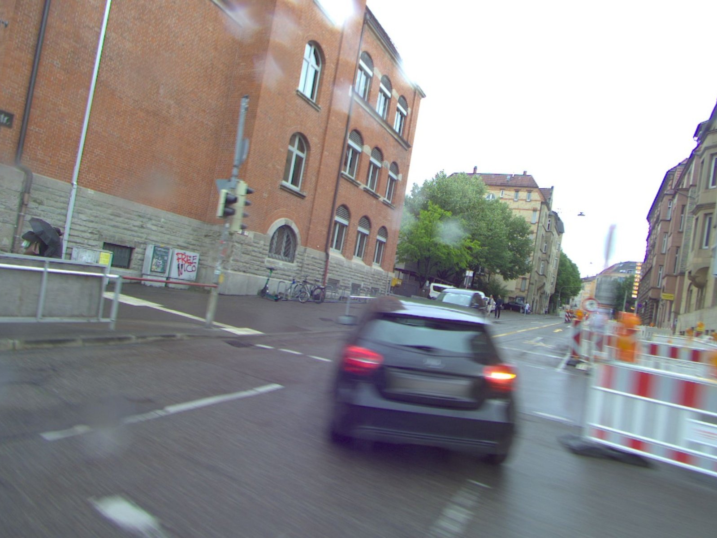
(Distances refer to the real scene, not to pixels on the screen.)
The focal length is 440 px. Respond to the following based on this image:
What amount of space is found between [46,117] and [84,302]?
895cm

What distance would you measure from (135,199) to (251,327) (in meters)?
7.98

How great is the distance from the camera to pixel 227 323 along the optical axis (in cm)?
1109

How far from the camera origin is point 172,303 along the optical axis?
13270mm

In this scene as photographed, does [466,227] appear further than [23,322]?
Yes

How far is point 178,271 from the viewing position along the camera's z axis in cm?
1714

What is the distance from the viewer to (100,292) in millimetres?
7574

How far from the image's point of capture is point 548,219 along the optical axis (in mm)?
68322

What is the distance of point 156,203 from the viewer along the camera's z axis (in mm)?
16679

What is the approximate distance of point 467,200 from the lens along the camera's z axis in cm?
4682

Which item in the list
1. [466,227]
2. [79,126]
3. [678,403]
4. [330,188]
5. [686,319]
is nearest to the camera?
[678,403]

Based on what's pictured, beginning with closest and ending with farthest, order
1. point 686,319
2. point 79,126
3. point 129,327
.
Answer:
point 129,327
point 79,126
point 686,319

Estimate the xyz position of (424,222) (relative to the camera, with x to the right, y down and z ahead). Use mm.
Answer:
(5886, -3935, 39146)

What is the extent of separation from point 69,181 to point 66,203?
2.19 feet

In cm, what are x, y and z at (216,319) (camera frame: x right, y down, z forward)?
(-368, 128, 1156)

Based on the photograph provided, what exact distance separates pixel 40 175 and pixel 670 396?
1589 cm

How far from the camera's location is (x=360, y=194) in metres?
26.0

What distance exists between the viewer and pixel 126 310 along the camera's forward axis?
35.7ft

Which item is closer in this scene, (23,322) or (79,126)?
(23,322)

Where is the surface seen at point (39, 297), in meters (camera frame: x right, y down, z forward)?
(-4.81, 0.41, 6.78)

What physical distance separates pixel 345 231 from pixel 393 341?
2163cm

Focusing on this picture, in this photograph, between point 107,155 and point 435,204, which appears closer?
point 107,155

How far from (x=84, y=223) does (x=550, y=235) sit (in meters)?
65.8
